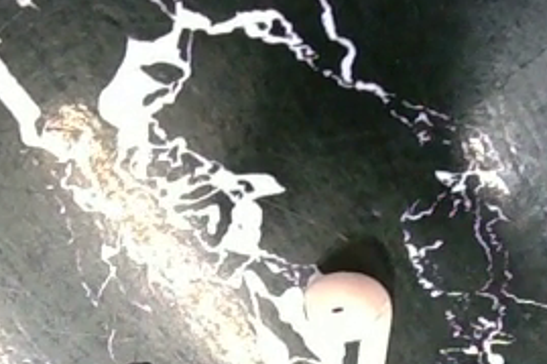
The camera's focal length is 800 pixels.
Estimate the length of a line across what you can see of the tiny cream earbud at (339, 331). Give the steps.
Physical size ≈ 1.8 cm
Opposite edges: (312, 331), (389, 331)
Apparent size = 389 - 312 = 77 px
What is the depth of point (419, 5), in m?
0.15
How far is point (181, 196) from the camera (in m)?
0.17
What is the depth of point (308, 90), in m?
0.16
